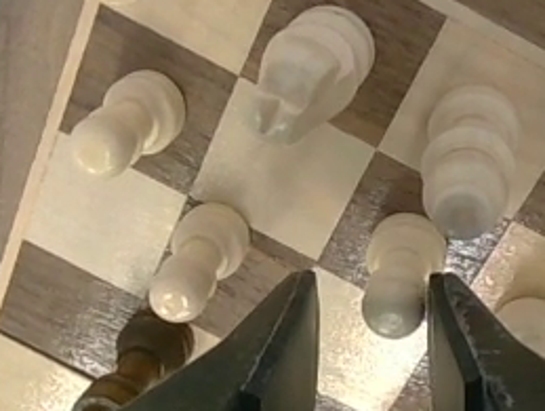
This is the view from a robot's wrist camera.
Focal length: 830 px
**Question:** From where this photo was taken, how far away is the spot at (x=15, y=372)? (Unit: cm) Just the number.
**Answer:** 21.4

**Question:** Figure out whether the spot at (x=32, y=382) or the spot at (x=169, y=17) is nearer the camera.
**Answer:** spot at (x=169, y=17)

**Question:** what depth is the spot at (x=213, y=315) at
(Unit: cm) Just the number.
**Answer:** 19.1

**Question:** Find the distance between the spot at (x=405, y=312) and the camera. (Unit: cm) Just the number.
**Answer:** 15.8

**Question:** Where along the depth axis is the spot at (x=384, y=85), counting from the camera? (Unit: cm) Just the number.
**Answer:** 15.7

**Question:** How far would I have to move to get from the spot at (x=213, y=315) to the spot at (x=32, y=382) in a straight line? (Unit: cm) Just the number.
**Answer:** 5.5

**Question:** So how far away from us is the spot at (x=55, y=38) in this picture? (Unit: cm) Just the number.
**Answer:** 17.2

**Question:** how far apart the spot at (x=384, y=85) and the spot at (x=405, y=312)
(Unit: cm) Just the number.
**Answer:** 4.4

